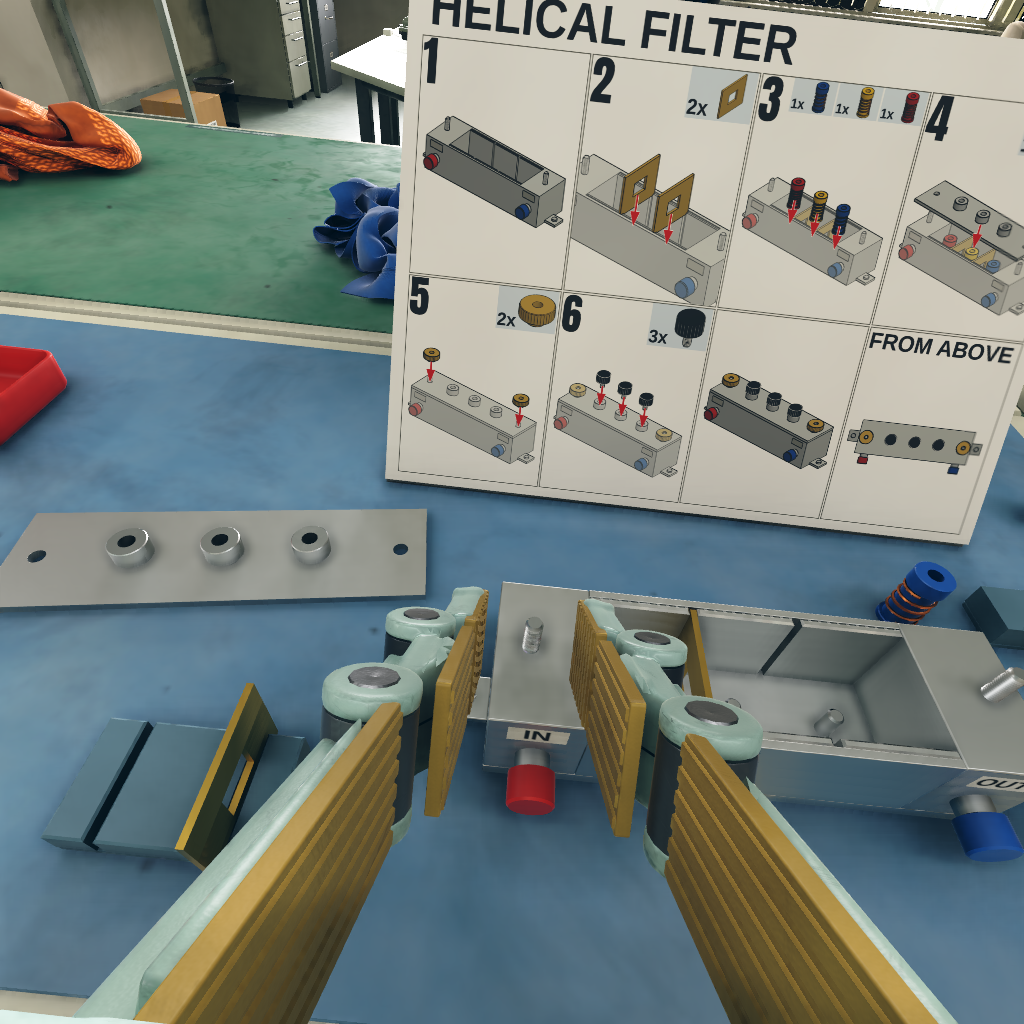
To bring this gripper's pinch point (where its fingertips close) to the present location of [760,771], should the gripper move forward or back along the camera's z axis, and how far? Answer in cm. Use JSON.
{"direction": "forward", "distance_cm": 5.7}

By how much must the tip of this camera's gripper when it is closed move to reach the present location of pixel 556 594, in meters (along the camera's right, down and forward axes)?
(0.016, -0.009, 0.086)

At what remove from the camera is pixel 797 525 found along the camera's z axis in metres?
0.41

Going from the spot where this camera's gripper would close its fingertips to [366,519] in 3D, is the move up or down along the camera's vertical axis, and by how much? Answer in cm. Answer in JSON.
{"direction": "up", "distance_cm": 4.5}

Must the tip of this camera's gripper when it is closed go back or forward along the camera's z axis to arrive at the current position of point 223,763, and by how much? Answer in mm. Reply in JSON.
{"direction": "forward", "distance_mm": 26}

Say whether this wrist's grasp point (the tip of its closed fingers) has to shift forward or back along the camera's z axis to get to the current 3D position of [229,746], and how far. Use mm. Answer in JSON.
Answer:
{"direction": "forward", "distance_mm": 30}

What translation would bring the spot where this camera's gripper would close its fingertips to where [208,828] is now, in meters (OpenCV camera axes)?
(-0.121, 0.070, 0.020)

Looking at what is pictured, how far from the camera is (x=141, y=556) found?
1.093 ft

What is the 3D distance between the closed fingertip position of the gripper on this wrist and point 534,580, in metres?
0.16

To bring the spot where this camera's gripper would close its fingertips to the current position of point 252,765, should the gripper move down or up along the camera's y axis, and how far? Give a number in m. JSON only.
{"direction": "down", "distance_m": 0.062}

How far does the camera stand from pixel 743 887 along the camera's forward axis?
8.7cm

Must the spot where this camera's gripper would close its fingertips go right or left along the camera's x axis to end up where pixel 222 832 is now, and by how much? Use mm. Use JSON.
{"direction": "left", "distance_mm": 122}

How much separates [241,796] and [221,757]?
3.4 cm

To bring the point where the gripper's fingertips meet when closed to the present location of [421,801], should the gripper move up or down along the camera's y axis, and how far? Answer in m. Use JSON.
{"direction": "down", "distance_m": 0.085}

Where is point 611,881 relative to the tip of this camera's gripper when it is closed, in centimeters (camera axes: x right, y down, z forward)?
(3.7, 11.1, 5.2)

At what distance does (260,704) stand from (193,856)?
60mm

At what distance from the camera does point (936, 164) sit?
34.3 cm

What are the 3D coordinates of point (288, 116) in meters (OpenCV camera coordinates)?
(-1.768, -3.128, 4.472)

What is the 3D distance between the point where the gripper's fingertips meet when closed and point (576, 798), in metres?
0.12

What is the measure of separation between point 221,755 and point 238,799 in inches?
1.32
